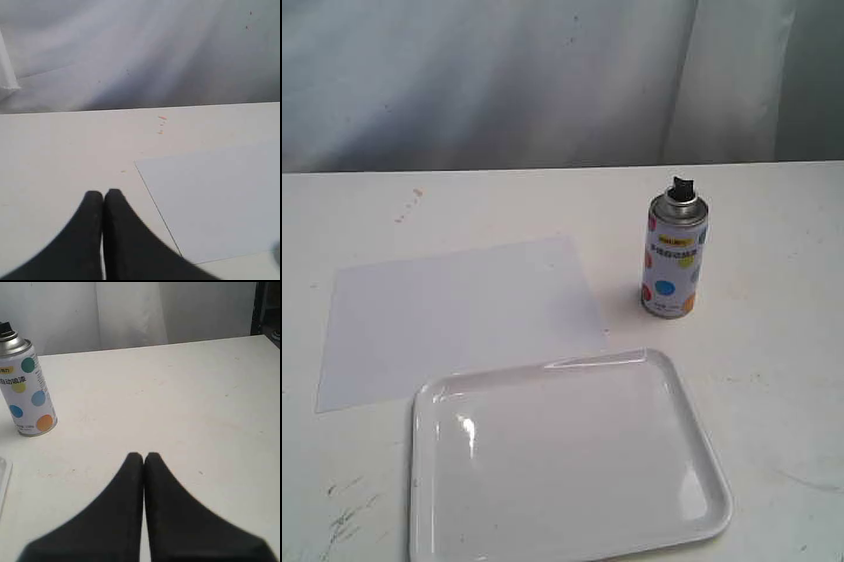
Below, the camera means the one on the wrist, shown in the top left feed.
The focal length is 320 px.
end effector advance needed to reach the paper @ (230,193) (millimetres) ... 283
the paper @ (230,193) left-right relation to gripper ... right
